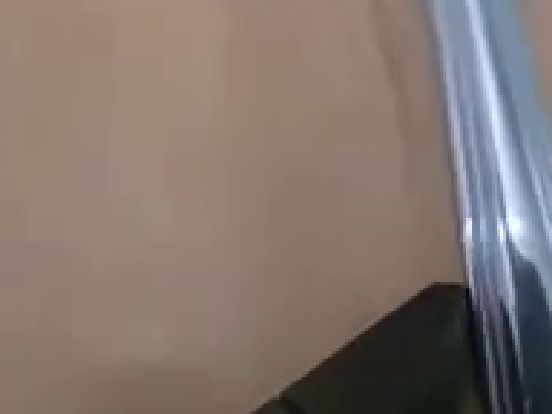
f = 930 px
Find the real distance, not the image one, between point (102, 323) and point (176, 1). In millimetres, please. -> 38
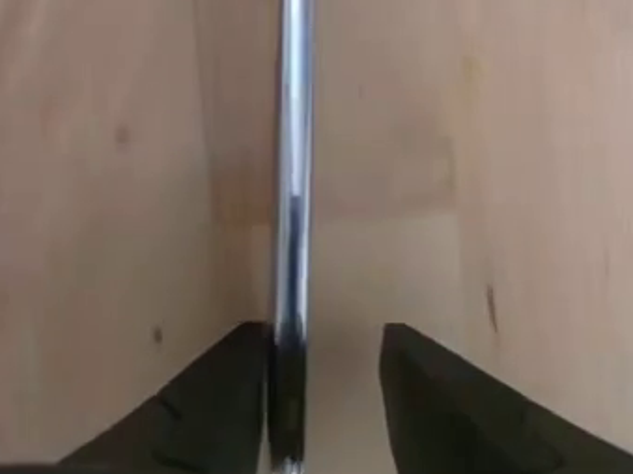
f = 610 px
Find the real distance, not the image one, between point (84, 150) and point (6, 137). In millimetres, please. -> 14
